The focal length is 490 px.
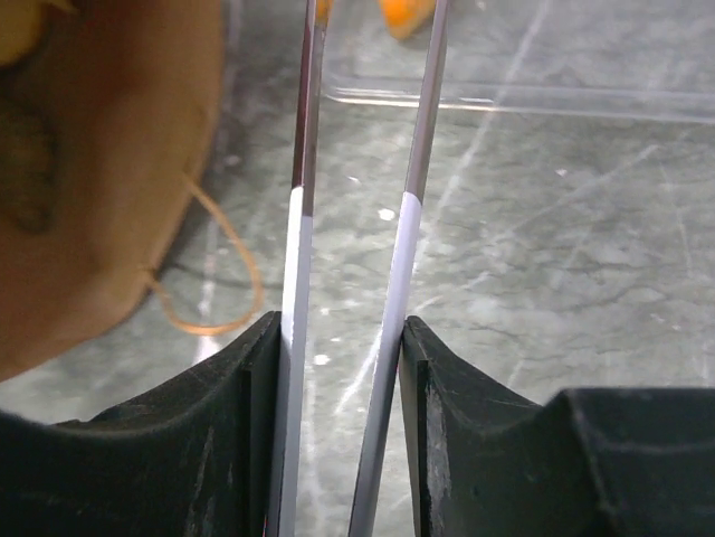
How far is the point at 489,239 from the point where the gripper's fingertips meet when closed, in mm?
144

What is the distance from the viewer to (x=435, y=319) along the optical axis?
0.273 metres

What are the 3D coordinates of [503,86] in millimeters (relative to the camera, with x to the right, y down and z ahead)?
(81, -101, 268)

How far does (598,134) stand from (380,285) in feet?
0.467

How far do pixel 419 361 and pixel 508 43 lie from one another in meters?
0.227

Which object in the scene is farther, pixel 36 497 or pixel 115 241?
pixel 115 241

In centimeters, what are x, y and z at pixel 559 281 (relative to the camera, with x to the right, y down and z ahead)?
(10.6, 0.7, 25.4)

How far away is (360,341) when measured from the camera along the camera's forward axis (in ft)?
0.940

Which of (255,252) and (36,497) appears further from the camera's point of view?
(255,252)

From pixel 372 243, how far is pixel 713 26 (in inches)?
8.11

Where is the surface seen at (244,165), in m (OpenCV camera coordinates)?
(-0.074, -0.068, 0.317)

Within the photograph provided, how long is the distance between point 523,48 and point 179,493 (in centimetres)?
27.6

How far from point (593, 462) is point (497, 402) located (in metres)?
0.046

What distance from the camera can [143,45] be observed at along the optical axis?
12.75 inches

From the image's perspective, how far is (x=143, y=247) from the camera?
1.064 ft

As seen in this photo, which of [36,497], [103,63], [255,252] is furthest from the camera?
[103,63]

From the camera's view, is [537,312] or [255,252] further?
[255,252]

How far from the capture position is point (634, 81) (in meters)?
0.247

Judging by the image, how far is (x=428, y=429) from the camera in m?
0.100

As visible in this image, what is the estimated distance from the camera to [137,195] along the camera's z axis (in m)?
0.327

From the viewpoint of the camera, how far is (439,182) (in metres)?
0.277

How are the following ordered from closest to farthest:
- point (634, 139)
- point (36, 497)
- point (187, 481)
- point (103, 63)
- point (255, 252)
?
point (36, 497) < point (187, 481) < point (634, 139) < point (255, 252) < point (103, 63)

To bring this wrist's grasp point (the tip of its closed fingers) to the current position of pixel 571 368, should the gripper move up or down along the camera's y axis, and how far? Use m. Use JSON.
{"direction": "down", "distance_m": 0.034}

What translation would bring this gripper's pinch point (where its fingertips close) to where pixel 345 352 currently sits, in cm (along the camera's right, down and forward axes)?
(-0.3, 3.2, 13.9)

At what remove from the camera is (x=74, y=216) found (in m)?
0.350

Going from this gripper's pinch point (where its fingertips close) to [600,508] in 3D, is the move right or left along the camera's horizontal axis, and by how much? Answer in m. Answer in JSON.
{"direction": "right", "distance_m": 0.022}

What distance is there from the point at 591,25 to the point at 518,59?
0.040 metres
